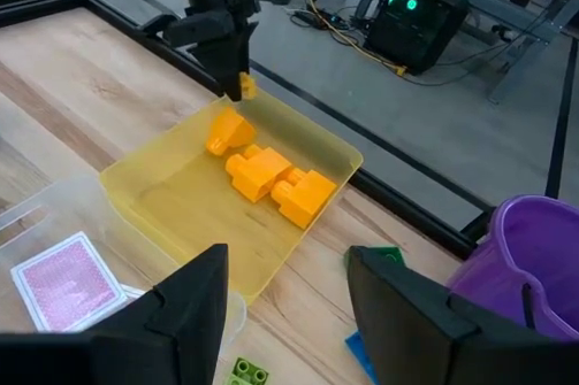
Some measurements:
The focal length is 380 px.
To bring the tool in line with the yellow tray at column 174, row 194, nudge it left.
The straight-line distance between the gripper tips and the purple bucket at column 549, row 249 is 42 centimetres.
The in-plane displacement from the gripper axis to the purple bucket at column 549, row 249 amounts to 30 centimetres to the right and 14 centimetres down.
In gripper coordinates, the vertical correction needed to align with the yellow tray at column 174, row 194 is 10 centimetres down.
